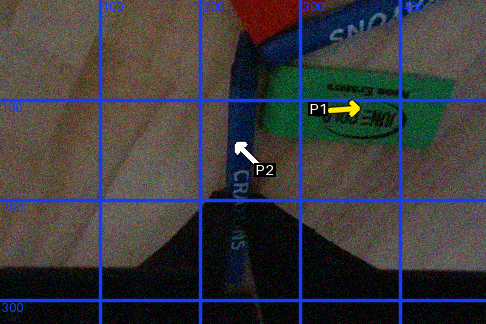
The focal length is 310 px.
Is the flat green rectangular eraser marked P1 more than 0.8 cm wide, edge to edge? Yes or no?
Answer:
Yes.
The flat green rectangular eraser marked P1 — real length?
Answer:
Looks like 4.8 cm.
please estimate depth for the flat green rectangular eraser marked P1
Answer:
8.6 cm, roughly.
